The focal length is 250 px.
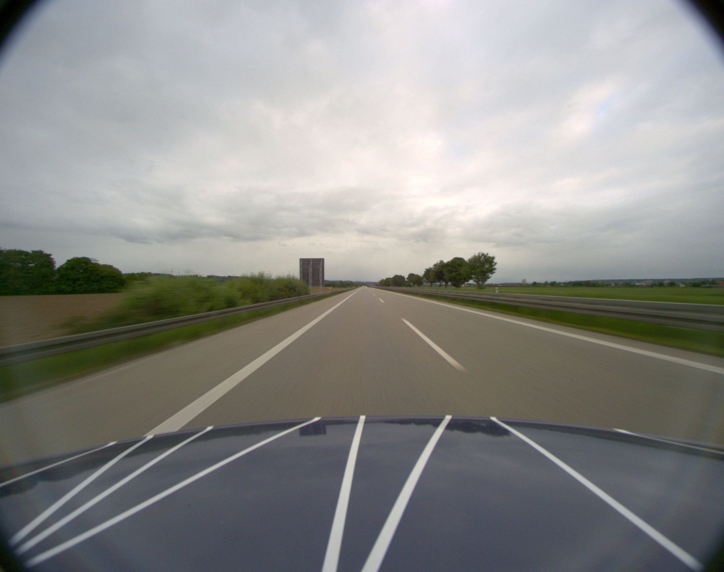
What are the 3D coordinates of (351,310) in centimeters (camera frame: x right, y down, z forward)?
(-78, 143, 1686)

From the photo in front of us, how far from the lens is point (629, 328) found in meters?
7.00

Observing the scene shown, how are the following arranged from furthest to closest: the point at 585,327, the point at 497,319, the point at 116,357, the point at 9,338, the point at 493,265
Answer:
1. the point at 493,265
2. the point at 9,338
3. the point at 497,319
4. the point at 585,327
5. the point at 116,357

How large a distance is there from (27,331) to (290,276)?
21.7 m

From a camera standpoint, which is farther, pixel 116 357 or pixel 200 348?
pixel 200 348

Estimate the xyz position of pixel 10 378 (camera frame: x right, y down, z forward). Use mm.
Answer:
(-5895, 1491, 4248)

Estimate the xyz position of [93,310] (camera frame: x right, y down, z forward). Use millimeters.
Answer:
(-38981, 3214, 36800)

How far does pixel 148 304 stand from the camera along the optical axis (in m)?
12.5

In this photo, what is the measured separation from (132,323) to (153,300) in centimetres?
232

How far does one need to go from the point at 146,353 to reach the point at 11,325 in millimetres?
32792

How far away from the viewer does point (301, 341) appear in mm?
7856

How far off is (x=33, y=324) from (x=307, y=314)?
29572mm

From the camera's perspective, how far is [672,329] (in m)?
5.80

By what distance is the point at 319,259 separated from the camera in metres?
45.6

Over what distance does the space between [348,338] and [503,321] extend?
655cm

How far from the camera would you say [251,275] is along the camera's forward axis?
23.4m

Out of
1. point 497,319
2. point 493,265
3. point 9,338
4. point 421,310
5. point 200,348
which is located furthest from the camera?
point 493,265

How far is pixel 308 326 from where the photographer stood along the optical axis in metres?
10.7

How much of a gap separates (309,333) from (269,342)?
161cm

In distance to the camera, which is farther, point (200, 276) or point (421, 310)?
point (200, 276)

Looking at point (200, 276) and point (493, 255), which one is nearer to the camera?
point (200, 276)

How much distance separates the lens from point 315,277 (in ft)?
150

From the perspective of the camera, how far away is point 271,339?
330 inches
